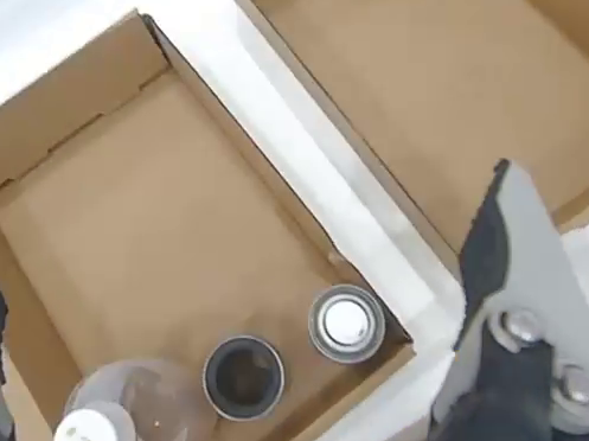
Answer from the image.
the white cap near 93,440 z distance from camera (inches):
10
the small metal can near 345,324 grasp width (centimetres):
4
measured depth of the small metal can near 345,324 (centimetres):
32
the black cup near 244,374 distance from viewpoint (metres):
0.36
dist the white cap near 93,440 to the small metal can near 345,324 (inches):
6
